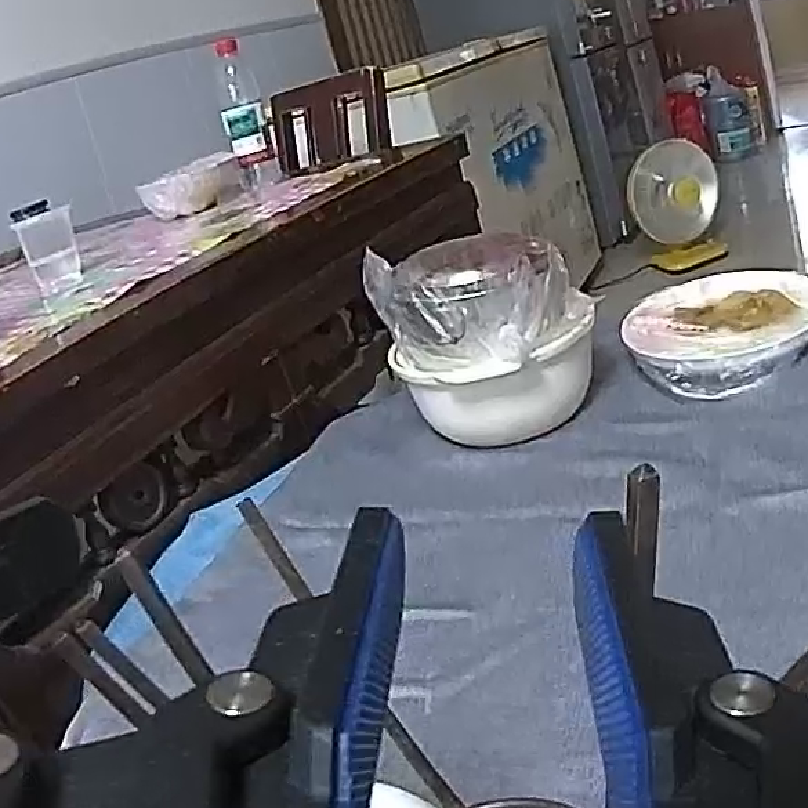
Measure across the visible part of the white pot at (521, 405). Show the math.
Real span ≈ 14.8 cm
Edges: (415, 404), (591, 363)
Span in the image = √((591 − 415)² + (404 − 363)²) = 181 px
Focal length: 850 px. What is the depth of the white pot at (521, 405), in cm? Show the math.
Depth = focal length × real span / span in the image = 850 × 14.8 / 181 = 69.5 cm
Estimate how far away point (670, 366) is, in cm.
69.6
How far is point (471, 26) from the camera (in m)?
3.046
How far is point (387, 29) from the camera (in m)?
3.000
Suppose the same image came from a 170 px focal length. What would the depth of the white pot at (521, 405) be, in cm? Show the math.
Depth = focal length × real span / span in the image = 170 × 14.8 / 181 = 13.9 cm
